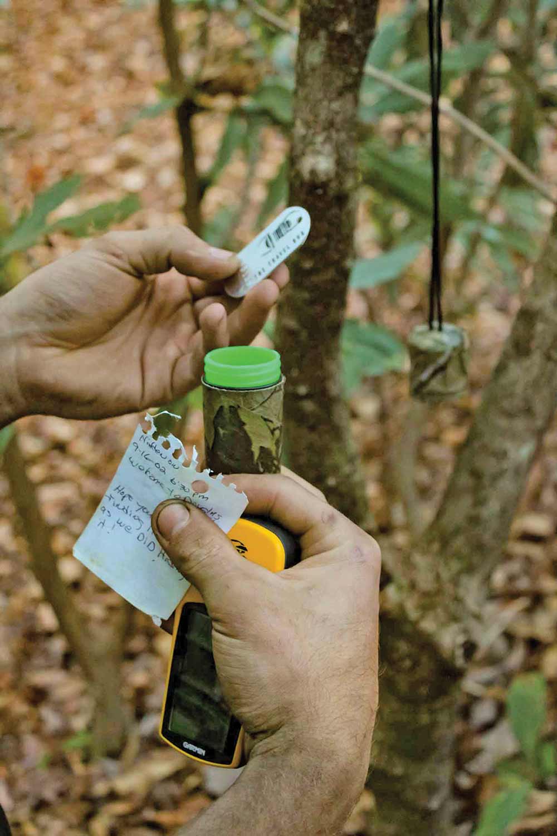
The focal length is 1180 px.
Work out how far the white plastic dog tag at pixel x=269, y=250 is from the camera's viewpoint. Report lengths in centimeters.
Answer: The camera is 55.7 centimeters from the white plastic dog tag at pixel x=269, y=250.
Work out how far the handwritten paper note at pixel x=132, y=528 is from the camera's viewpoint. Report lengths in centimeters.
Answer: The camera is 48.9 centimeters from the handwritten paper note at pixel x=132, y=528.
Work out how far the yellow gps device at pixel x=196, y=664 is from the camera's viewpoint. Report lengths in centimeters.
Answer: The camera is 49.8 centimeters from the yellow gps device at pixel x=196, y=664.
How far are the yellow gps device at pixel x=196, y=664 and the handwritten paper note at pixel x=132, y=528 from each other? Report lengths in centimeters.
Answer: Straight line: 6.4 centimeters.
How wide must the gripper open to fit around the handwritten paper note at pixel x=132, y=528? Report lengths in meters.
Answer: Something like 0.054 meters.
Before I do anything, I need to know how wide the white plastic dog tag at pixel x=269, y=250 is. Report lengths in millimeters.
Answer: Somewhere near 17 millimeters.
